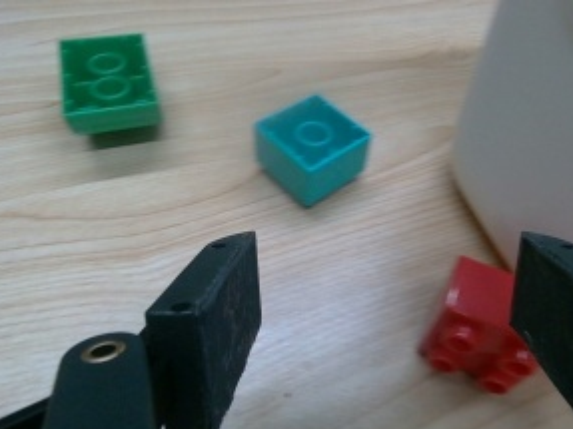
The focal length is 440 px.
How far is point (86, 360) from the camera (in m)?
0.062
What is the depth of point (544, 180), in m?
0.122
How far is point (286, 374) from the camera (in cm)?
12.9
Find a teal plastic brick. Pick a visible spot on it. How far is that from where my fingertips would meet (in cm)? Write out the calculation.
Where the fingertips would meet: at (382, 268), depth ≈ 11.4 cm
Teal plastic brick: at (312, 142), depth ≈ 16.7 cm
Ahead = object depth − fingertip depth = 16.7 − 11.4 = 5.3 cm
Right of the fingertips ≈ -2.3 cm
Down from the fingertips ≈ -4.5 cm
Straight-line distance = √(ahead² + right² + down²) = √(5.3² + (-2.3)² + (-4.5)²) = 7.3 cm
